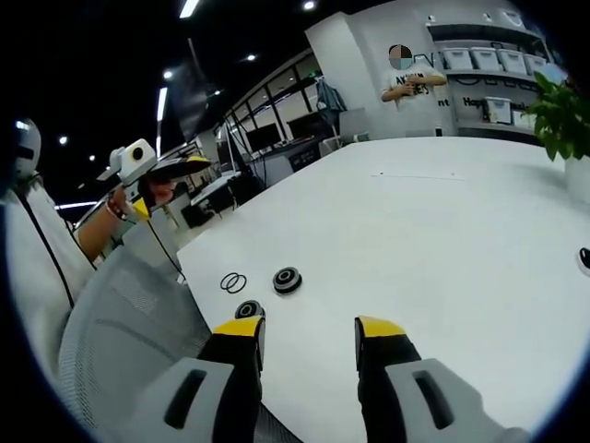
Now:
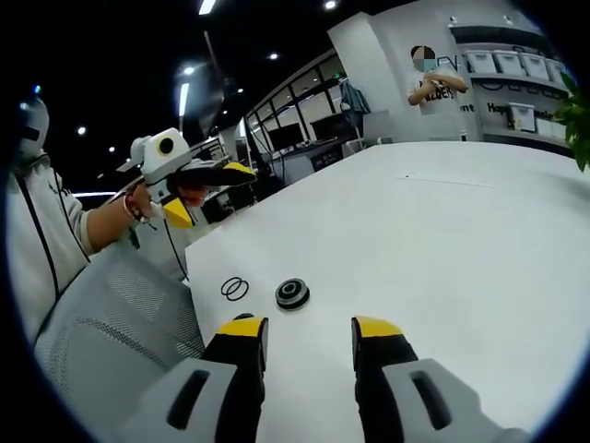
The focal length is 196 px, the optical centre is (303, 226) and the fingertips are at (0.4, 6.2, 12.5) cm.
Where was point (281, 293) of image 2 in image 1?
[278, 280]
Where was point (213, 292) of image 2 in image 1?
[213, 287]
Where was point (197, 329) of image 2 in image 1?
[202, 321]
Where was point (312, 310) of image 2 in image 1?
[306, 294]
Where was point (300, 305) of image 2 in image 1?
[294, 289]
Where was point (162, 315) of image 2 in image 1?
[165, 311]
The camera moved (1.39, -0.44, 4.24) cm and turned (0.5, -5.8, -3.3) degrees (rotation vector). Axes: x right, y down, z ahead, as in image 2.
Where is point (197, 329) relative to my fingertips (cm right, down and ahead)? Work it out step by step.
Match in image 1: (202, 321)
Lens distortion: noticeable, but triangulation still works here
Without the rotation = (202, 321) rotated by (-0.5, 5.8, 3.3) degrees = (221, 313)
Parallax in x = 221 - 197 = 24 px
Pixels from centre = 221 - 303 = -82 px
Depth = (focal length * move right - pixels from centre * move ahead) / parallax = (196 * 1.39 - (-82) * 4.24) / 24 = (272.44 - (-347.68)) / 24 = 620.12 / 24 = 25.8 cm
Right of the camera ~ -17.6 cm
Down from the camera ~ 17.0 cm
From the fingertips = (right, down, depth) - fingertips = (-17.6, 17.0, 25.8) - (0.4, 6.2, 12.5) = (-18.0, 10.8, 13.3) cm
If I closed now, would that point be between the fingertips? no
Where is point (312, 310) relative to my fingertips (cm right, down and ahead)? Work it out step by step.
Match in image 1: (306, 294)
Lens distortion: too large to triangulate
Depth by eye ~ 21.5 cm
Right of the camera ~ 1.1 cm
Down from the camera ~ 9.8 cm
From the fingertips = (right, down, depth) - fingertips = (1.1, 9.8, 21.5) - (0.4, 6.2, 12.5) = (0.7, 3.6, 9.0) cm
If I closed now, would that point be between the fingertips? no
